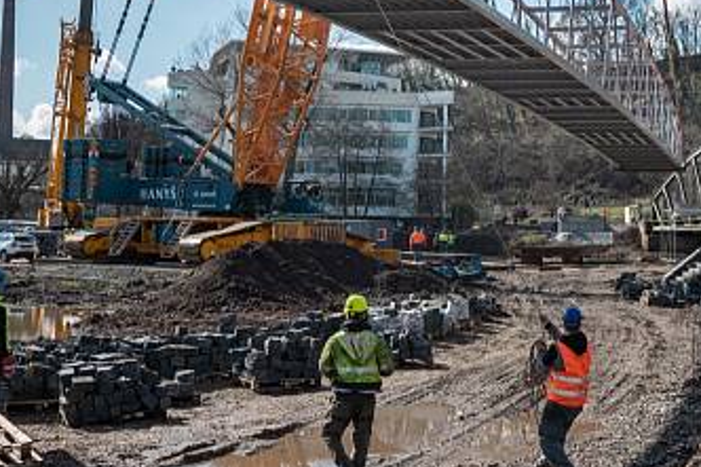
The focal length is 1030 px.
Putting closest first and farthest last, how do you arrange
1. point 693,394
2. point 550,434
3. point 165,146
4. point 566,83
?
point 550,434 < point 693,394 < point 566,83 < point 165,146

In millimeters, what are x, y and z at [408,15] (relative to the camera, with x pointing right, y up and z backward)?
(1090, 4117, -19381)

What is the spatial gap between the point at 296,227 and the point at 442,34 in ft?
39.6

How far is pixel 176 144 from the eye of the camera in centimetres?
3848

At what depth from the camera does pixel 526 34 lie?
2114cm

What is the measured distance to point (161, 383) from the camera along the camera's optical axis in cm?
1332

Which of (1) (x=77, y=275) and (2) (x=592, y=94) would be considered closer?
(2) (x=592, y=94)

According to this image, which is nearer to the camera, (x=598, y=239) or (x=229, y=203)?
(x=229, y=203)

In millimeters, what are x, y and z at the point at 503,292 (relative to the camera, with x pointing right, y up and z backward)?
(4518, -1736, -30441)

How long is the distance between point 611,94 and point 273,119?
1245cm

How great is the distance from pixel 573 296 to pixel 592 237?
2025 centimetres

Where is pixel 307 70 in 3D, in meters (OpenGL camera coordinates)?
(-1.47, 5.67, -36.27)

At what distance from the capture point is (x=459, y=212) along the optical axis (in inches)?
2756

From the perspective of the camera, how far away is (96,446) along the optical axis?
11.4 m

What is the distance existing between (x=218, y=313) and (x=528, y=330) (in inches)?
260

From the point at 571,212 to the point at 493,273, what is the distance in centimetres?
3316

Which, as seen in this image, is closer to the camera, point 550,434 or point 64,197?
point 550,434

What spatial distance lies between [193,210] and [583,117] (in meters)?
13.7

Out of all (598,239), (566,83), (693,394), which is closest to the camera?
(693,394)

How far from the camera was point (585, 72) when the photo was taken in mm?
26308

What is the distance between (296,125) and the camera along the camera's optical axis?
36365mm

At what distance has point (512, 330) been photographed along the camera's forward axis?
21.2 metres

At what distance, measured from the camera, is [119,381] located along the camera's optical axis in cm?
1262
